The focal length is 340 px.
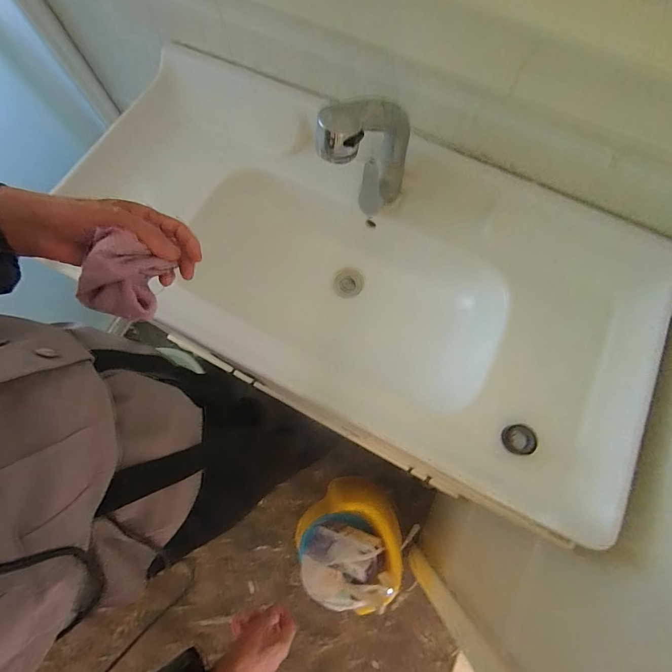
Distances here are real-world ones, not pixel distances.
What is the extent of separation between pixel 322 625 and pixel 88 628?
72.6 cm

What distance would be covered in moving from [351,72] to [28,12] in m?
0.649

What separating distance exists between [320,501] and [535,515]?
83.3 cm

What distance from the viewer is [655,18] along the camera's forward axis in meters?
0.342

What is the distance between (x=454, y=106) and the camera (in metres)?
0.505

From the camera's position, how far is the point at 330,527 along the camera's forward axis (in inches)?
38.68

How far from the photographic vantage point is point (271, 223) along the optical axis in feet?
2.258

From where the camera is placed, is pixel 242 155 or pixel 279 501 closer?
pixel 242 155

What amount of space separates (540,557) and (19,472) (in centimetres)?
74.5

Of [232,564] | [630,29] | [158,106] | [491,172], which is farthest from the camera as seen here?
[232,564]

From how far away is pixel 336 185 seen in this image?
613mm

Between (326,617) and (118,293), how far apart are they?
3.974 feet

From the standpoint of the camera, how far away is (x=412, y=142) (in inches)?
22.92

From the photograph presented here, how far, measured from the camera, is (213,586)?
110.5 centimetres

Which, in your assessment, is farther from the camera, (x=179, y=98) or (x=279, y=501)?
(x=279, y=501)

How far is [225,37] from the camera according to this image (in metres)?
0.571

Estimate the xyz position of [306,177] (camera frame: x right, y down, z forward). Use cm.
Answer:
(-5.3, -28.7, 61.4)

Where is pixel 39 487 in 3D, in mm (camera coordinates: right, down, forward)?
(-186, 95, 212)

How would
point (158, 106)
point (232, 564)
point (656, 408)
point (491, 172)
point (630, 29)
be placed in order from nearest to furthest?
point (630, 29)
point (656, 408)
point (491, 172)
point (158, 106)
point (232, 564)

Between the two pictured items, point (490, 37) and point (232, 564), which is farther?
point (232, 564)

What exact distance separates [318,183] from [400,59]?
0.218 meters

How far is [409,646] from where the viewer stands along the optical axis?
1038mm

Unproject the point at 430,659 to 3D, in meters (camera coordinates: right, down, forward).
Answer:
(0.284, 0.972, 1.021)
